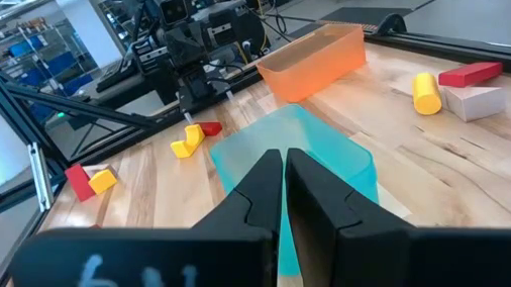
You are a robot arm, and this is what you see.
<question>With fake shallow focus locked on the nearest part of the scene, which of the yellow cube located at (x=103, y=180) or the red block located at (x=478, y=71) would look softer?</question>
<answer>The yellow cube.</answer>
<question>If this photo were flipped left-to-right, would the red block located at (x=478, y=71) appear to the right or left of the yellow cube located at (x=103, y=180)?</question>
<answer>Left.</answer>
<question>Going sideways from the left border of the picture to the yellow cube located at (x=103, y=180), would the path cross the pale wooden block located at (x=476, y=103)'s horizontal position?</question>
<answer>No.</answer>
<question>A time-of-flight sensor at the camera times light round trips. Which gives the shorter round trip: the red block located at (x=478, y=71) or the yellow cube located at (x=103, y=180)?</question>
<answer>The red block.</answer>
